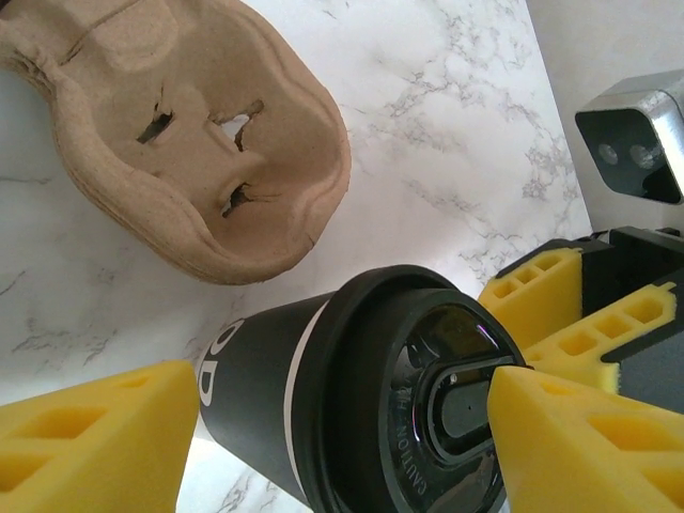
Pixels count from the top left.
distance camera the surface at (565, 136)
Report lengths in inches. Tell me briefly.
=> Somewhere near 24.4 inches.
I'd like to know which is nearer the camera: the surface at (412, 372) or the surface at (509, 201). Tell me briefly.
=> That's the surface at (412, 372).
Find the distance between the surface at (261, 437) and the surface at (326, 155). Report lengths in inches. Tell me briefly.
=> About 5.0 inches.
